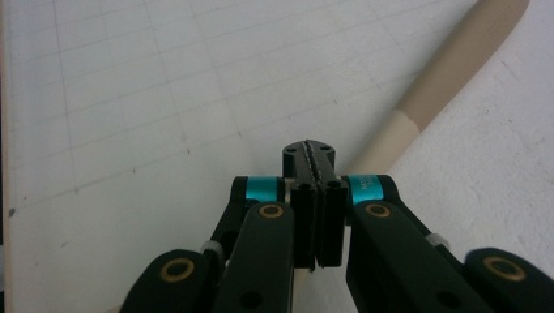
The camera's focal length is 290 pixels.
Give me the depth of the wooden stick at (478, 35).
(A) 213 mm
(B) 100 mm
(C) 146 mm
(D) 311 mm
C
